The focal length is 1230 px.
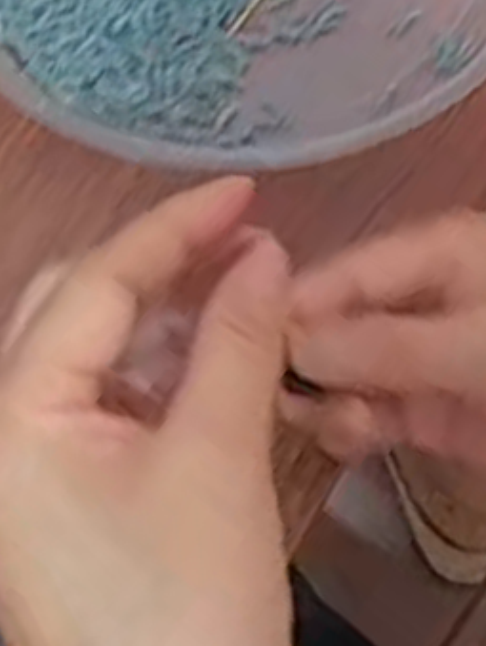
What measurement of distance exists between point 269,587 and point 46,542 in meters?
0.046

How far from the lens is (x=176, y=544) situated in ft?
0.824

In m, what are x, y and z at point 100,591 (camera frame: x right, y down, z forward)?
(-0.026, 0.049, 0.243)

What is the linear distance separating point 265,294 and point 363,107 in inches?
6.45

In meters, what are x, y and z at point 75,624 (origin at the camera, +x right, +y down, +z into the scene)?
(-0.030, 0.054, 0.242)

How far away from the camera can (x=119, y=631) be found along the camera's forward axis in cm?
24.4

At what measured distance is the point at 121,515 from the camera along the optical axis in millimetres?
248

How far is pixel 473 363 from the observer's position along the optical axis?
1.109ft

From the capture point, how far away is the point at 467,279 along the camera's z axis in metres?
0.351

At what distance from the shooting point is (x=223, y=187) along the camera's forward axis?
0.941 ft

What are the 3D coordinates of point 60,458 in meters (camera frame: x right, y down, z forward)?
(-0.035, 0.025, 0.247)

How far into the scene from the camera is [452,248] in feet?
1.171

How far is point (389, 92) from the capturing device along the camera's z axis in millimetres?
429

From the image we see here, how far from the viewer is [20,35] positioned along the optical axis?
0.440m

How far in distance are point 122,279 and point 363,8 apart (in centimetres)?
20.8
